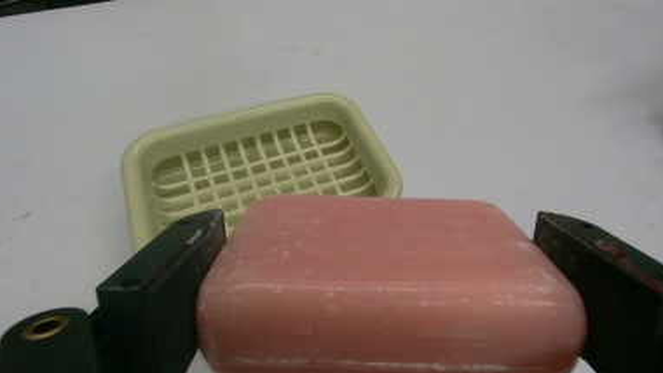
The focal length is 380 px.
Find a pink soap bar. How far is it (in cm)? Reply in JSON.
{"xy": [393, 290], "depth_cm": 6.8}
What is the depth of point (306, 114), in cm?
20.7
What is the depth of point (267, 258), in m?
0.075
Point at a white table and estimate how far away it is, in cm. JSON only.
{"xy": [496, 72], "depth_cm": 28.6}
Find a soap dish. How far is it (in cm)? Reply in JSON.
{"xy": [259, 166], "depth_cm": 19.9}
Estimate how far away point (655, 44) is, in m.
0.327
